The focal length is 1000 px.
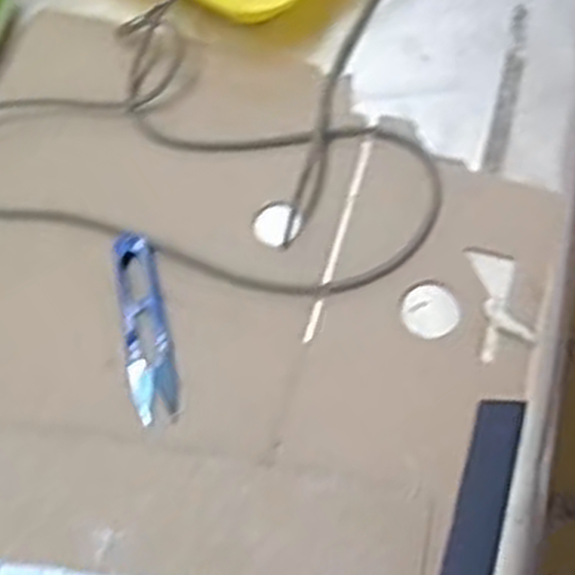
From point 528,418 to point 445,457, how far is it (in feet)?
0.151

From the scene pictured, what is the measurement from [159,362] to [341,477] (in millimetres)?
109

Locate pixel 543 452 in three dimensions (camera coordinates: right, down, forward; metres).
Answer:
(0.123, 0.079, 0.494)

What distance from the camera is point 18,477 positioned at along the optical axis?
0.498 m

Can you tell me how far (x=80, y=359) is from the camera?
0.520 metres

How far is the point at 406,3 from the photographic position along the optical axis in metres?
0.597

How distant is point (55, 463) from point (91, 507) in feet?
0.096

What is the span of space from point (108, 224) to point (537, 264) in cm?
23.0

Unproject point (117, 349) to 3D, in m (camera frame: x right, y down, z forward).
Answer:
(-0.087, 0.031, 0.520)

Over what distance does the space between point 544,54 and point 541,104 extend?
3.4 cm

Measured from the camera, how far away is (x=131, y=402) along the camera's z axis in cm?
50.9

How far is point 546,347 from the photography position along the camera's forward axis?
1.671 feet

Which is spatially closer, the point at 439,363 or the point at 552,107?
the point at 439,363

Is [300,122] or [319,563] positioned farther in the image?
[300,122]

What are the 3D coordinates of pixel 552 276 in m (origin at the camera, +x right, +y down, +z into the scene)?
(0.139, -0.006, 0.526)

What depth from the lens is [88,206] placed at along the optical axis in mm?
548

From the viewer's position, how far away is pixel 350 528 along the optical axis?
47.7cm

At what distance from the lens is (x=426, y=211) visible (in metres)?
0.540

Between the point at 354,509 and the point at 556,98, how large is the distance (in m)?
0.256

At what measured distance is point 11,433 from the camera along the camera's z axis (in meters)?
0.508
